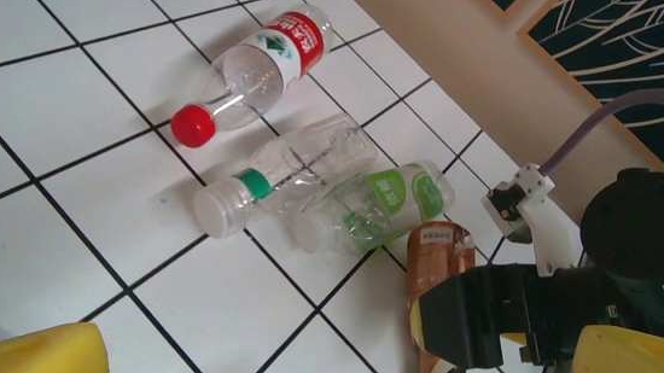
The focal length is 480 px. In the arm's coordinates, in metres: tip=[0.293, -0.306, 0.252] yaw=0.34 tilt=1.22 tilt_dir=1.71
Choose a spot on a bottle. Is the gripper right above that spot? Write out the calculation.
Bottle: pixel (251, 75)
Spot straight below the gripper: below the picture
Gap right in the picture ≈ 0.016 m
Gap up in the picture ≈ 0.305 m
Picture right, in the arm's axes = (cos(yaw), sin(yaw)) = (cos(0.34), sin(0.34)) = (0.943, 0.333)
Picture up, in the arm's axes = (-sin(yaw), cos(yaw)) = (-0.333, 0.943)
Move = gap right × picture right + gap up × picture up = 0.016 × (0.943, 0.333) + 0.305 × (-0.333, 0.943) = (-0.086, 0.293) m
New position = tip + move = (0.293, -0.306) + (-0.086, 0.293) = (0.207, -0.013) m
Length of the move = √((-0.086)² + 0.293²) = 0.305 m
Lined up (within 0.02 m)? 0.305 ≥ 0.02, so no
